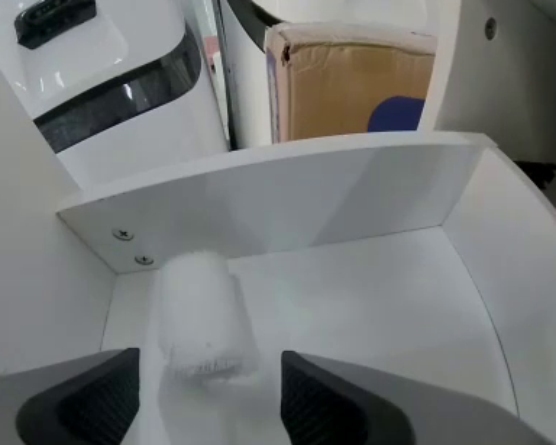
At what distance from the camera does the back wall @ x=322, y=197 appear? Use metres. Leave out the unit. 0.134
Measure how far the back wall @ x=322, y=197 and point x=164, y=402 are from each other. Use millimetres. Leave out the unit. 157
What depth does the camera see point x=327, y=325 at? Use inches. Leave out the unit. 5.2
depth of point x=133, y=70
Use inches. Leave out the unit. 13.6
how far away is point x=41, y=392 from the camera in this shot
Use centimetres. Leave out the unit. 2.4
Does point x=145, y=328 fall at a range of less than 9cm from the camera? No
